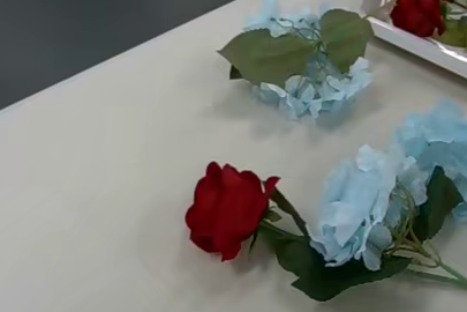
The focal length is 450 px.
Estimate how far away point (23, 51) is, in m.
1.957
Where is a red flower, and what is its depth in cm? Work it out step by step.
Location: (226, 207)
Edges: (210, 252), (241, 171)
Apparent size = √((241 - 210)² + (252 - 171)²) = 87 px
Actual size ≈ 7.8 cm
Depth = focal length × actual size / apparent size = 450 × 7.8 / 87 = 40.3 cm
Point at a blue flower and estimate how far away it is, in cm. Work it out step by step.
Location: (353, 209)
Edges: (326, 262), (399, 153)
Apparent size = √((399 - 326)² + (262 - 153)²) = 131 px
Actual size ≈ 10.8 cm
Depth = focal length × actual size / apparent size = 450 × 10.8 / 131 = 37.1 cm
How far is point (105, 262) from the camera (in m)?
0.398
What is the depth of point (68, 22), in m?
2.133
